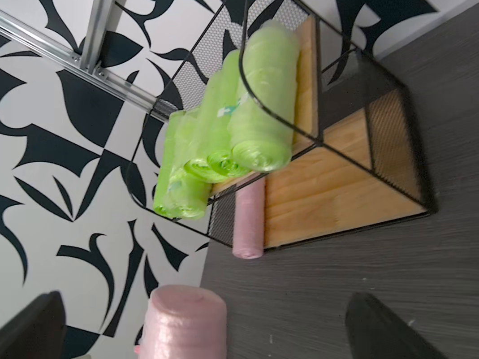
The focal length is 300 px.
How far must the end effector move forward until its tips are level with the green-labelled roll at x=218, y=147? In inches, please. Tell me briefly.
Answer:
Around 7.8 inches to go.
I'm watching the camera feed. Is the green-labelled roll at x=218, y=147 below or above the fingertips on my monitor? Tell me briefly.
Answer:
The green-labelled roll at x=218, y=147 appears above the fingertips in the camera image.
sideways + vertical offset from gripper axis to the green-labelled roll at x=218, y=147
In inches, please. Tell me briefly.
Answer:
It's 0.2 inches to the right and 2.1 inches down.
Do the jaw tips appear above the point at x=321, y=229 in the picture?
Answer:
No.
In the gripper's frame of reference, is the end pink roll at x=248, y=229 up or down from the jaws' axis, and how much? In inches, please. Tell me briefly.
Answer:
It's 9.7 inches down in the gripper's frame.
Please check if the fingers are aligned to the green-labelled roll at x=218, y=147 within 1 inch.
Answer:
no
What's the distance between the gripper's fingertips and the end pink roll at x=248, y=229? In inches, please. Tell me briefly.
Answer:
About 15.5 inches from the end pink roll at x=248, y=229.
